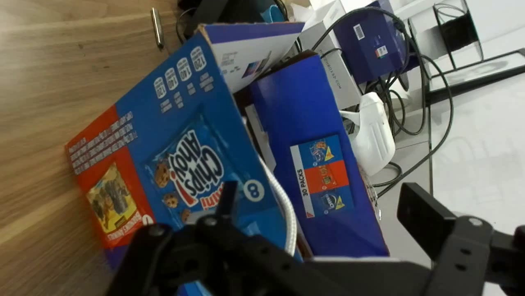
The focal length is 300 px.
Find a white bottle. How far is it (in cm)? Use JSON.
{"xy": [373, 135], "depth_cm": 35.6}
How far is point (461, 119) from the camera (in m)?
0.884
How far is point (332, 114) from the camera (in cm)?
28.4
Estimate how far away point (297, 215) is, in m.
0.321
